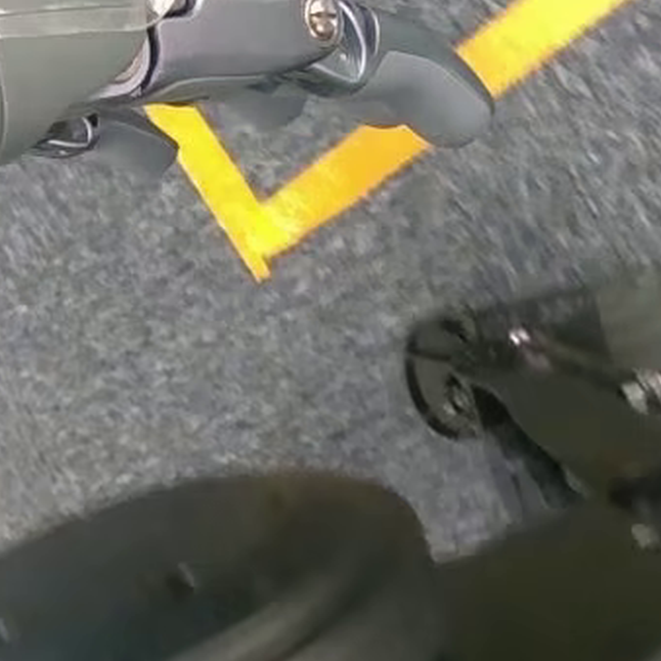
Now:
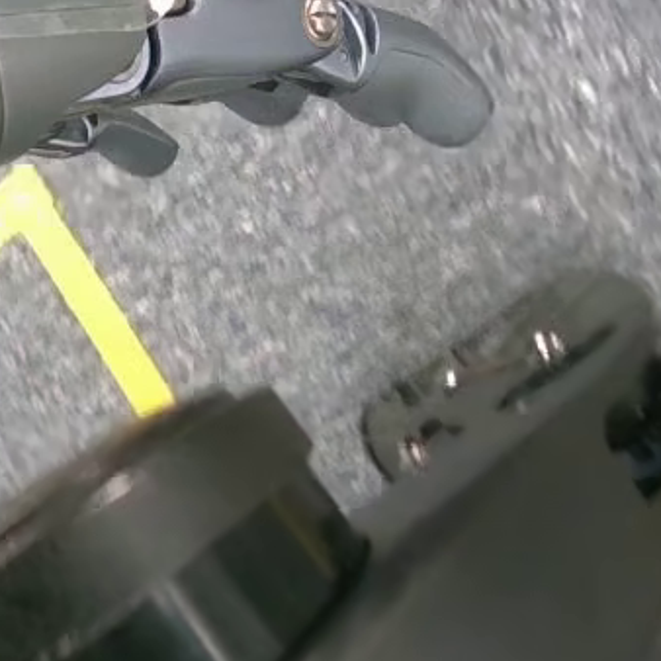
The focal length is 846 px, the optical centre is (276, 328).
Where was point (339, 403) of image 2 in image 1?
[399, 345]
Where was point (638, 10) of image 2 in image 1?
out of view
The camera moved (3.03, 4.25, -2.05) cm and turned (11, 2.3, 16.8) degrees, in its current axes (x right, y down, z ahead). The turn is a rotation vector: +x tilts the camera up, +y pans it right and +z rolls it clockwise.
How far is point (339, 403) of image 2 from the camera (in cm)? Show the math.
In image 1: (399, 345)
Lens distortion: small
With the camera's turn undone = (399, 345) rotated by (-11, -2.3, -16.8) degrees = (390, 475)
Parallax in y = 475 − 403 = 72 px
Pixels from centre = 475 − 328 = 147 px
Depth = (focal length × move down − pixels from centre × move ahead) ÷ parallax = (846 × 4.25 − 147 × (-2.05)) ÷ 72 = (3595.5 − (-301.35)) ÷ 72 = 3896.85 ÷ 72 = 54.1 cm
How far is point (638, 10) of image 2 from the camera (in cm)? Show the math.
In image 1: out of view, so can't triangulate
Depth ≈ 45.7 cm
